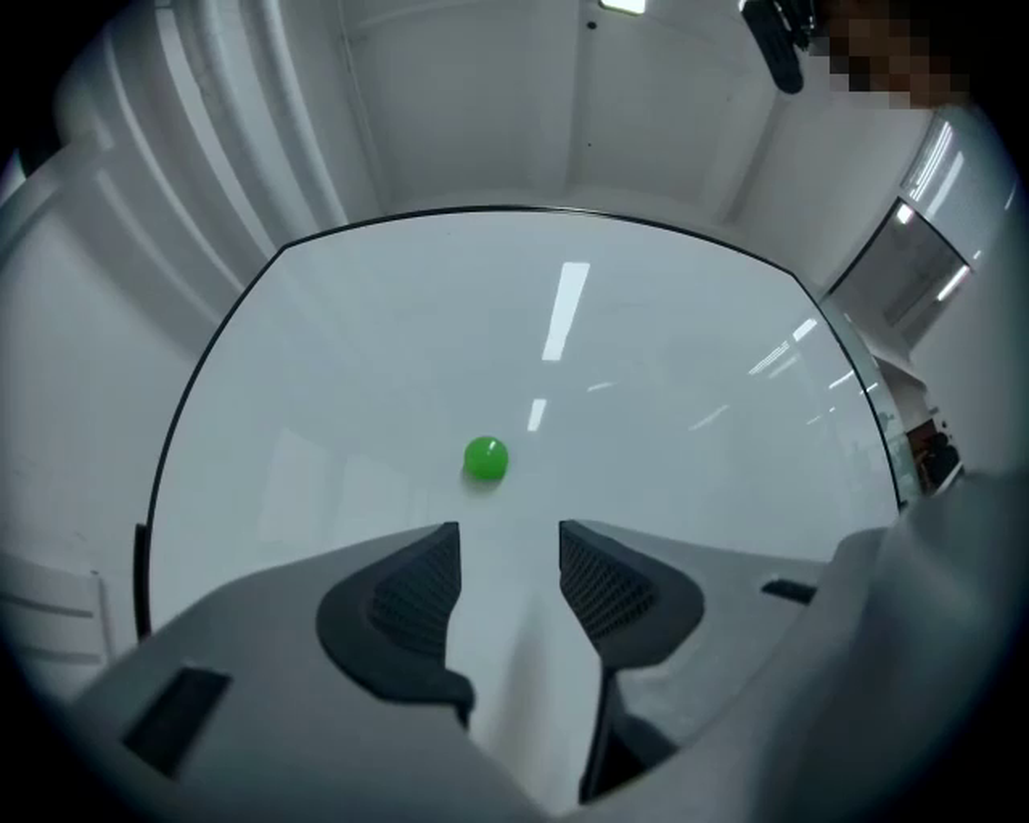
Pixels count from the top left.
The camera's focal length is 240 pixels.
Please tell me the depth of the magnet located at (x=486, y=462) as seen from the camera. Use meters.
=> Around 0.164m.
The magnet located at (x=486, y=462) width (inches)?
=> Around 1.1in, I'd say.
